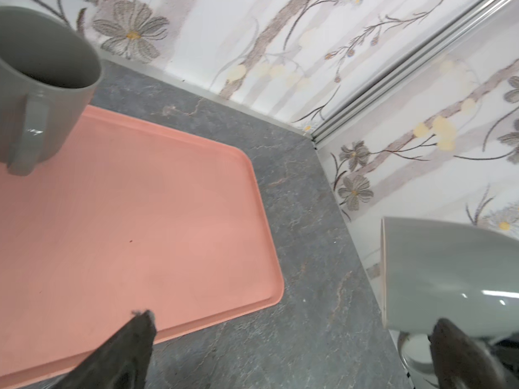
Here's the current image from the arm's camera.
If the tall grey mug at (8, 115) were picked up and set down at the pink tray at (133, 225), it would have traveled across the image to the right.
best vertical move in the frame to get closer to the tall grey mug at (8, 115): up
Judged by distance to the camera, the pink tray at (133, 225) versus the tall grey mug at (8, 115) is farther.
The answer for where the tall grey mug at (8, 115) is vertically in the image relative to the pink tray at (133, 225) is up.
